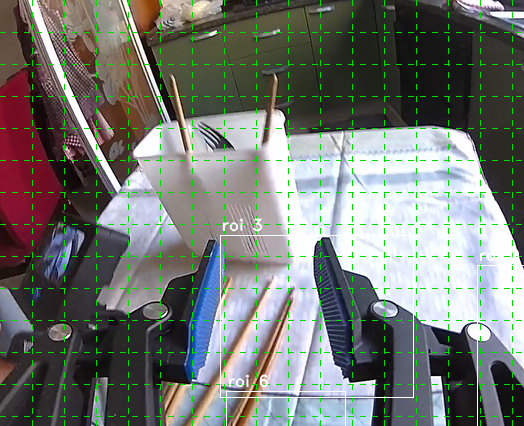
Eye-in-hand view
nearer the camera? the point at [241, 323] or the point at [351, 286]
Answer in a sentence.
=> The point at [351, 286] is nearer the lens.
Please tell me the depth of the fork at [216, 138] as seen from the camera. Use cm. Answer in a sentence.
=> I'd estimate 31 centimetres.
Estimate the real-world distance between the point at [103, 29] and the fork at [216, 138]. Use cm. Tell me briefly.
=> About 121 centimetres, straight-line.
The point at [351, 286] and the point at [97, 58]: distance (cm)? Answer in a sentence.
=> They're about 130 centimetres apart.
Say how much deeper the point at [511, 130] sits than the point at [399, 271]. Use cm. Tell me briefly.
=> Approximately 41 centimetres.
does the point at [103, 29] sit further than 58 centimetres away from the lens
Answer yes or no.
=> Yes
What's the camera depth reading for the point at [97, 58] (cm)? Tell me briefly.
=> Roughly 103 centimetres from the viewpoint.
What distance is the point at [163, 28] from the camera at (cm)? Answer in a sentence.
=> Its depth is about 161 centimetres.
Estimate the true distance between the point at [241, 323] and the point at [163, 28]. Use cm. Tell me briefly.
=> About 186 centimetres.
